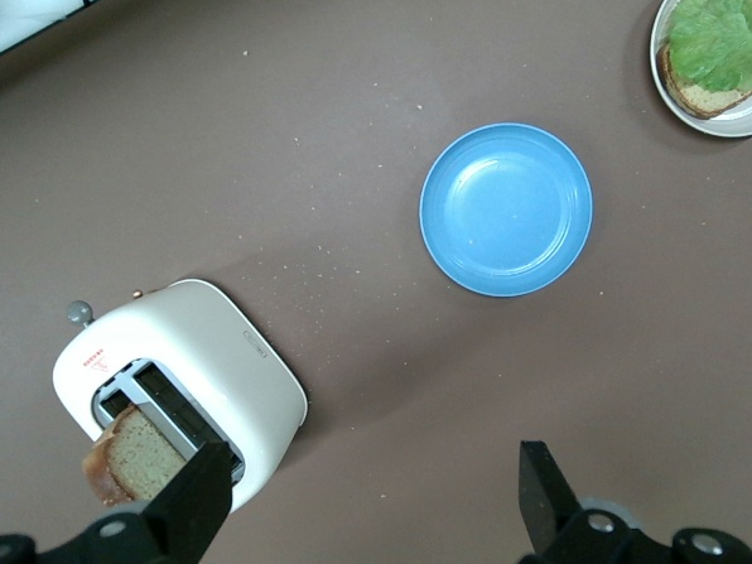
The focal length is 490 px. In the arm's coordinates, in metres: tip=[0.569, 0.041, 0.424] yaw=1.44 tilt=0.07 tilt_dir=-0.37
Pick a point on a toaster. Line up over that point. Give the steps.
Toaster: at (178, 352)
Spot straight below the gripper: (405, 261)
Offset right in the picture ≈ -0.205 m
Offset up in the picture ≈ -0.056 m
Picture right, in the arm's axes = (cos(yaw), sin(yaw)) = (cos(1.44), sin(1.44)) = (0.130, 0.991)
Picture up, in the arm's axes = (-sin(yaw), cos(yaw)) = (-0.991, 0.130)
Move = offset right × picture right + offset up × picture up = -0.205 × (0.130, 0.991) + (-0.056) × (-0.991, 0.130) = (0.029, -0.210) m
Goal = tip + move = (0.569, 0.041) + (0.029, -0.210) = (0.598, -0.169) m
Length of the move = √(0.029² + (-0.210)²) = 0.212 m
Lined up already (within 0.02 m)? 0.212 ≥ 0.02, so no
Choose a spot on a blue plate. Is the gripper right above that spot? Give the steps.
Blue plate: at (506, 198)
Spot straight below the gripper: (405, 261)
Offset right in the picture ≈ 0.120 m
Offset up in the picture ≈ 0.072 m
Picture right, in the arm's axes = (cos(yaw), sin(yaw)) = (cos(1.44), sin(1.44)) = (0.130, 0.991)
Picture up, in the arm's axes = (-sin(yaw), cos(yaw)) = (-0.991, 0.130)
Move = offset right × picture right + offset up × picture up = 0.120 × (0.130, 0.991) + 0.072 × (-0.991, 0.130) = (-0.056, 0.128) m
Goal = tip + move = (0.569, 0.041) + (-0.056, 0.128) = (0.513, 0.169) m
Length of the move = √((-0.056)² + 0.128²) = 0.140 m
Lined up (within 0.02 m)? 0.140 ≥ 0.02, so no
